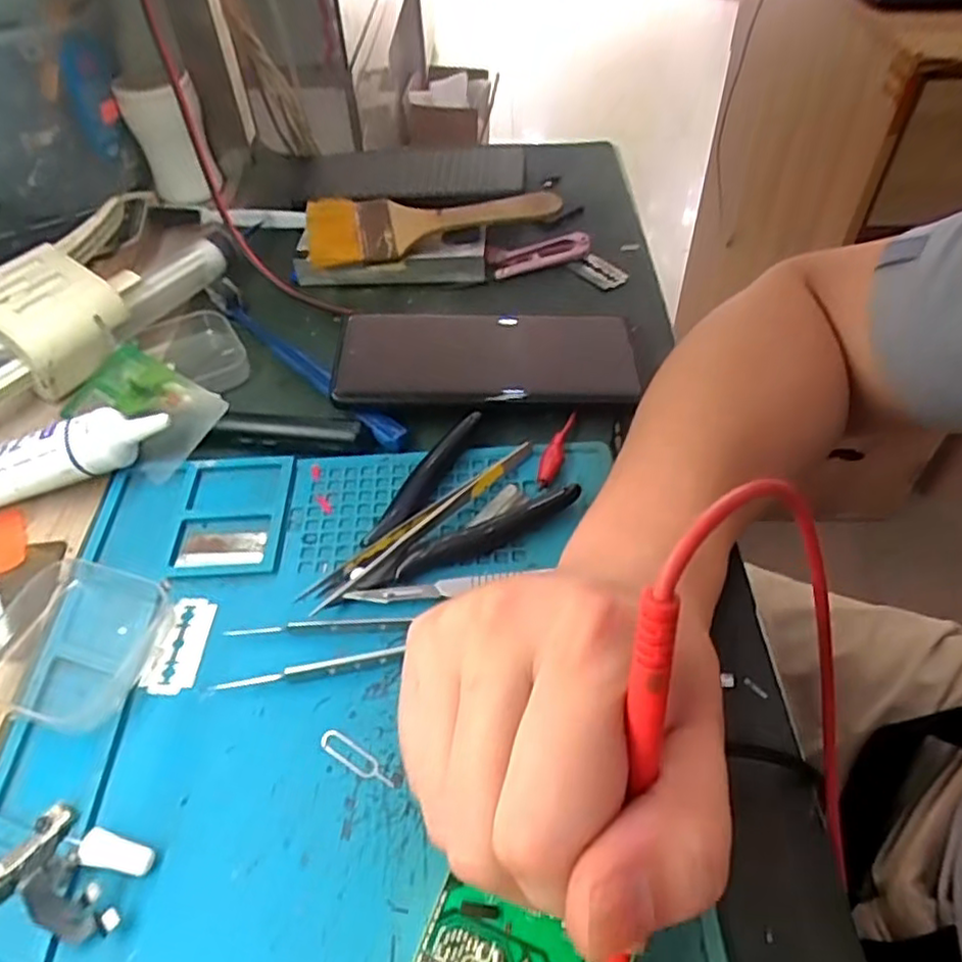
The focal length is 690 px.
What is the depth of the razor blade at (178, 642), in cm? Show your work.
Edges: (195, 598), (162, 696)
Real span parallel to the image plane ~ 4.3 cm
Span in the image = sqrt((195 - 162)**2 + (696 - 598)**2) = 103 px
Distance from the camera = focal length * real span / span in the image = 690 * 4.3 / 103 = 28.8 cm
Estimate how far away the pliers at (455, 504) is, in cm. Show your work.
Edges: (312, 611), (561, 456)
Real span parallel to the image plane ~ 13.3 cm
Span in the image = sqrt((561 - 312)**2 + (611 - 456)**2) = 293 px
Distance from the camera = focal length * real span / span in the image = 690 * 13.3 / 293 = 31.3 cm
